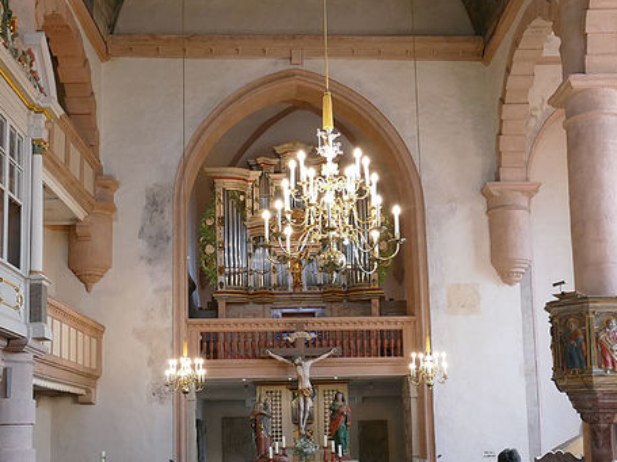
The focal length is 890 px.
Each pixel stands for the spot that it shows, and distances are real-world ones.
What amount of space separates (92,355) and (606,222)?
923cm

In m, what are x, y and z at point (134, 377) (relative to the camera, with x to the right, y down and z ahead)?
(-3.23, 2.72, 16.25)

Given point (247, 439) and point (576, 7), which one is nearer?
point (576, 7)

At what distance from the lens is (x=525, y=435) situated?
1640cm

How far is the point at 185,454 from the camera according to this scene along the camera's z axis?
621 inches

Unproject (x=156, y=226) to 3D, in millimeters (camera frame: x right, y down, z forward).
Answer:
(-2894, -68, 16917)

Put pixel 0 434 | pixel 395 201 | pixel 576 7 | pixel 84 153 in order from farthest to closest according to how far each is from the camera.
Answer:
pixel 395 201, pixel 84 153, pixel 576 7, pixel 0 434

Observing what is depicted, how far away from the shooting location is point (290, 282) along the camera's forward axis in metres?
19.1

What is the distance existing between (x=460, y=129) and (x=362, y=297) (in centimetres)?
404

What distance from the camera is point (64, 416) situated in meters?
16.1

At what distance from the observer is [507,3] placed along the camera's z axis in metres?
15.9

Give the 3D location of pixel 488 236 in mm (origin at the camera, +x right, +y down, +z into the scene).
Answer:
(3467, 123, 17283)

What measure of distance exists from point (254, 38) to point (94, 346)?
22.0 ft

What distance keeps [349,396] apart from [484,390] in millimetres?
3164

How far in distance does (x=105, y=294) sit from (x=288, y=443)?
4504 millimetres

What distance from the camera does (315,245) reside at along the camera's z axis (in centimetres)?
1051

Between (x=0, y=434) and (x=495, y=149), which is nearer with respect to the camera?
(x=0, y=434)

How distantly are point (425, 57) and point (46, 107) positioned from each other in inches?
357

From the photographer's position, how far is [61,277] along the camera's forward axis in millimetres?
16641

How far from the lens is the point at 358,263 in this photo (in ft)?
58.4

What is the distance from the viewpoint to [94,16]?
54.1 feet

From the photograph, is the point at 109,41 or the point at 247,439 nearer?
the point at 109,41

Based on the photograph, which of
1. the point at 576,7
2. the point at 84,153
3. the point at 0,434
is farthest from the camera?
the point at 84,153
